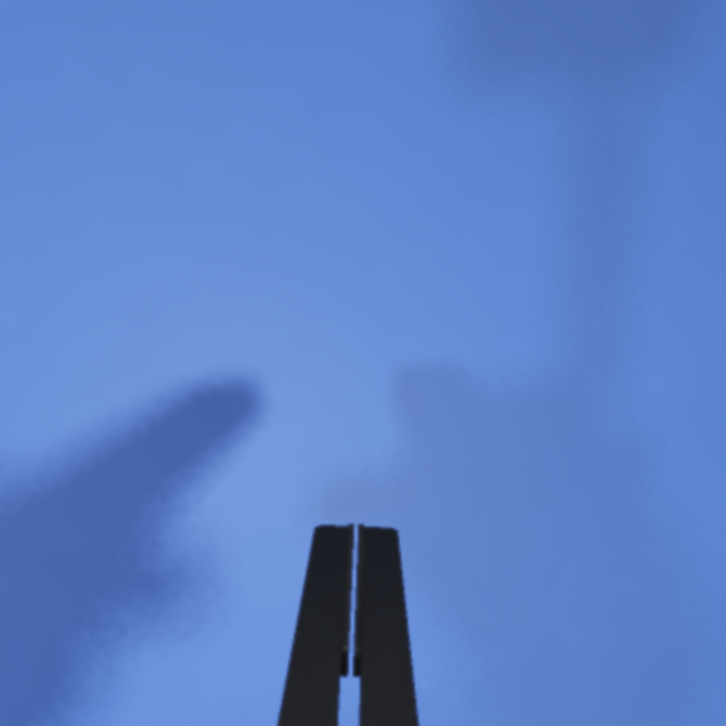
Work out how far pixel (438, 464) is from pixel (697, 19).
[A] 37.2 cm
[B] 20.3 cm
Answer: [B] 20.3 cm
Work out how far pixel (712, 120) is from pixel (521, 497).
[A] 1.7 cm
[B] 17.0 cm
[C] 3.7 cm
[D] 8.0 cm
Answer: [B] 17.0 cm
Work out how far pixel (92, 634) is from pixel (700, 254).
[A] 15.3 cm
[B] 26.3 cm
[C] 45.3 cm
Answer: [B] 26.3 cm
Is pixel (438, 464) nearer the camera than pixel (659, 655) is?
[A] No
[B] Yes
Answer: [B] Yes
Depth reading at pixel (92, 634)?
[A] 20.2 cm
[B] 12.9 cm
[C] 5.3 cm
[D] 8.3 cm
Answer: [A] 20.2 cm
Let me know the depth of pixel (521, 497).
[A] 12.3 cm
[B] 102.5 cm
[C] 50.6 cm
[D] 25.0 cm
Answer: [D] 25.0 cm
